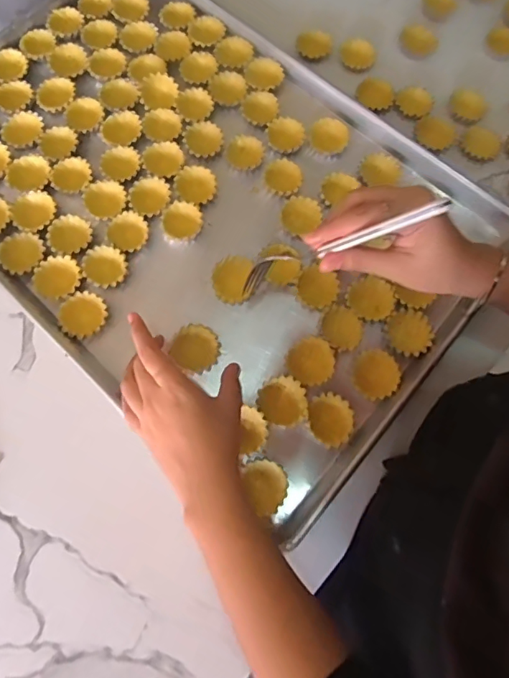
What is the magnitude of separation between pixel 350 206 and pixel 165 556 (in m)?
0.33

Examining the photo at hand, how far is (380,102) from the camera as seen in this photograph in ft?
1.70

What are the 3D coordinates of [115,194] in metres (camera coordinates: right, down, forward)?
(-0.148, -0.157, 0.492)

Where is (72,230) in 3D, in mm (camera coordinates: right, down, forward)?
(-188, -116, 485)

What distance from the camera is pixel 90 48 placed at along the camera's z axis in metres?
0.53

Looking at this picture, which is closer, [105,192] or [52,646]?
[52,646]

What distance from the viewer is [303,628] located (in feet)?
1.18

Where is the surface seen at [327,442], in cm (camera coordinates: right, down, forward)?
(6.4, 8.2, 46.0)

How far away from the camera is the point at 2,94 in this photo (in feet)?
1.66

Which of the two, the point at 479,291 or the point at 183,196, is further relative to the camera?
the point at 183,196

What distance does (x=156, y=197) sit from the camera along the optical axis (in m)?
0.49

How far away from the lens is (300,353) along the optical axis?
1.555 ft

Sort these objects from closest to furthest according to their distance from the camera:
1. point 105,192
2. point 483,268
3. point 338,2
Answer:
point 483,268, point 105,192, point 338,2

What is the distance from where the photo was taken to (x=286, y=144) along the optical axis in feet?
1.72

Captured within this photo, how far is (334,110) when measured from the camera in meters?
0.52

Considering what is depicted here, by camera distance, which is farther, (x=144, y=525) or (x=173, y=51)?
(x=173, y=51)

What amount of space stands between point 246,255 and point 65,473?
0.867 ft

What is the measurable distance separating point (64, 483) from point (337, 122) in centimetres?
45.0

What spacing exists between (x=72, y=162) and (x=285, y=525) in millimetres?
411

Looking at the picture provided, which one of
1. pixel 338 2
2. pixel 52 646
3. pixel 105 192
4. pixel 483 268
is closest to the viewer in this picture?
pixel 483 268

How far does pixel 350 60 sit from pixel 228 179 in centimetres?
21.1

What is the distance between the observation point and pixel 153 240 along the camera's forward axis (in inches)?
19.29

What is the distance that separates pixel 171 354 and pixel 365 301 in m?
0.19
